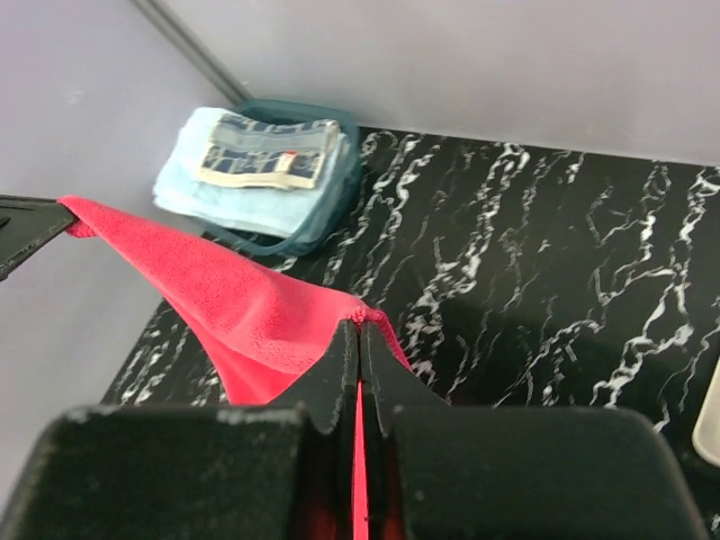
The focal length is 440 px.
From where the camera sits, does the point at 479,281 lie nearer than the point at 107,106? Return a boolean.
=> True
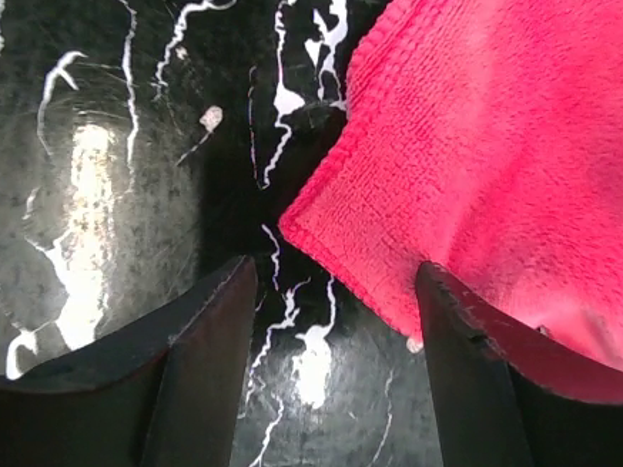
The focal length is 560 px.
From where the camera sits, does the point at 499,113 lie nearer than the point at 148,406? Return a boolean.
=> False
